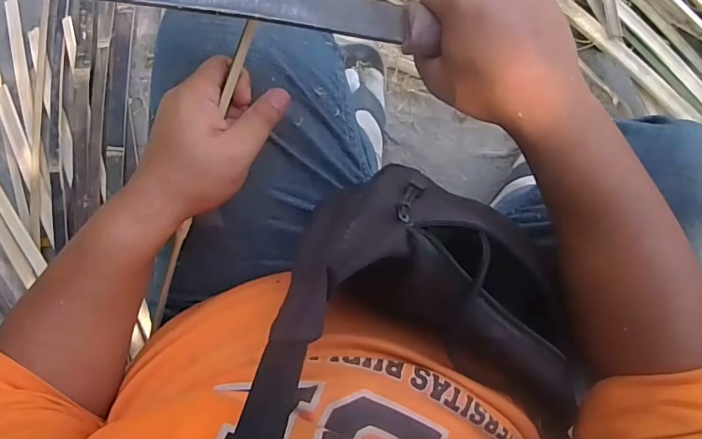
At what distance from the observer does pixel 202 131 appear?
1.049ft

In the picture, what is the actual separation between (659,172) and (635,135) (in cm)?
4.3

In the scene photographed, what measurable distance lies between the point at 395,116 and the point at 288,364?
0.59 meters

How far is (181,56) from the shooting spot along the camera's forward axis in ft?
1.23

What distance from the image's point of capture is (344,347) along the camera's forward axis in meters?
0.31

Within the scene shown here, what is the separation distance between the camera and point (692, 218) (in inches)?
13.61

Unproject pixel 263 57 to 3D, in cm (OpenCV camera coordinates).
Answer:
(-6.7, -12.3, 37.8)

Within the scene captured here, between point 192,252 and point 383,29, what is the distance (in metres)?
0.23

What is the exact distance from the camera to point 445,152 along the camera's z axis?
779mm

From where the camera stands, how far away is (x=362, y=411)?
291mm

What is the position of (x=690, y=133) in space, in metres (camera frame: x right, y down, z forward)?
(0.291, -0.057, 0.367)

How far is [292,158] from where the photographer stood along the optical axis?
40.3cm

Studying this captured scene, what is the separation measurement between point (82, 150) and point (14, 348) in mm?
528

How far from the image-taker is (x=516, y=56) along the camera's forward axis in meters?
0.29

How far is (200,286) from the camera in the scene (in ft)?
1.37

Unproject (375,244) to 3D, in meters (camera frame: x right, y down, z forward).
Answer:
(0.013, 0.014, 0.274)

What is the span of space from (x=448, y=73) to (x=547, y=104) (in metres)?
0.07
